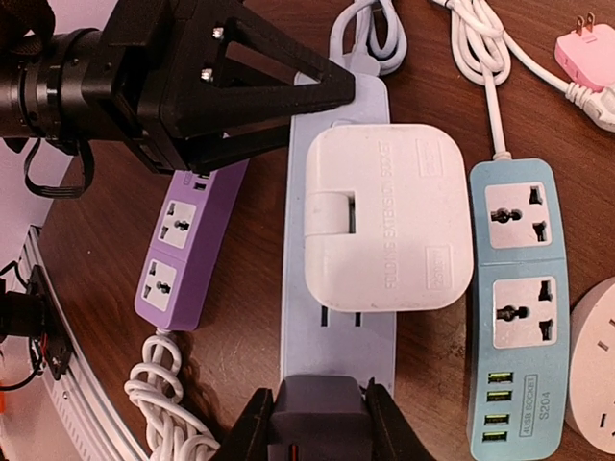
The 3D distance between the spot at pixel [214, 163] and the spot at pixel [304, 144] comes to 5.4 centimetres.
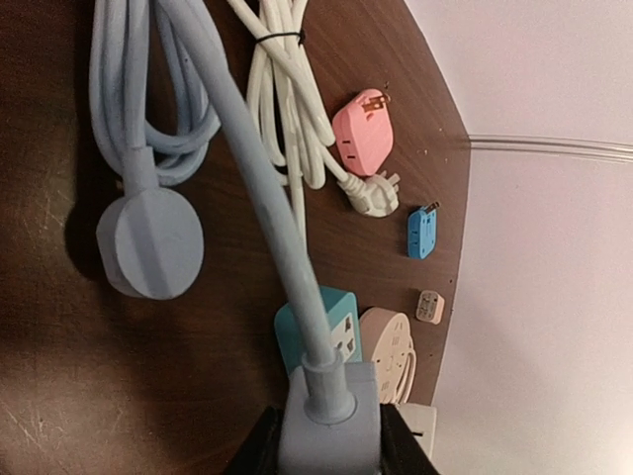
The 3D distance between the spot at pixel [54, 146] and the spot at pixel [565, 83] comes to 64.7 centimetres.
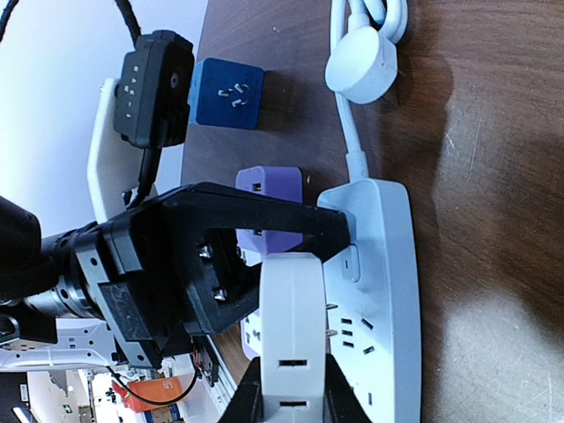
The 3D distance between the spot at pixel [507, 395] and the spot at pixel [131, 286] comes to 16.4 centimetres.
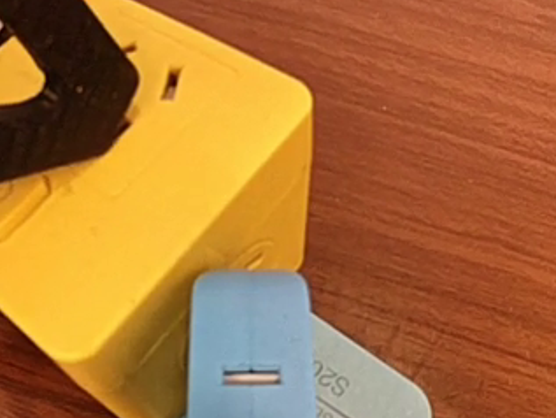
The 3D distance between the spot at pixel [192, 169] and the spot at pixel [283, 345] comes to 3.0 centimetres.
